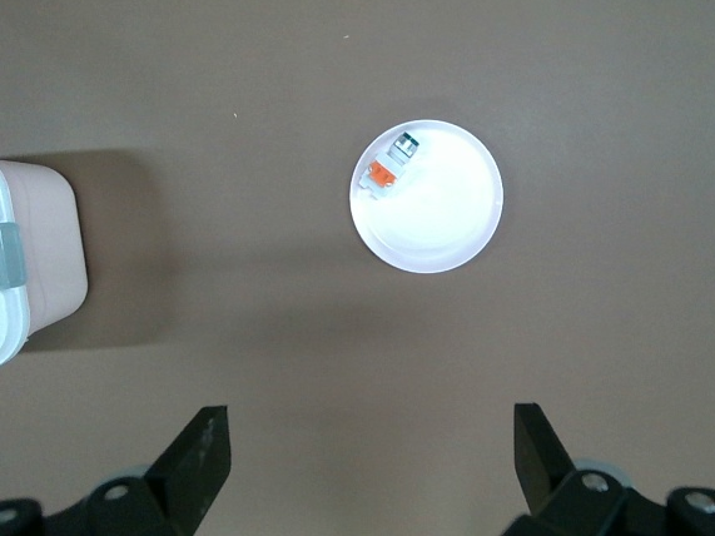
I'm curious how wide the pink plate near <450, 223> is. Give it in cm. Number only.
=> 18.7
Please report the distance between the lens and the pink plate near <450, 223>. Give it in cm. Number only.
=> 60.0
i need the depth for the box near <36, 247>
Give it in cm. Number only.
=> 52.3
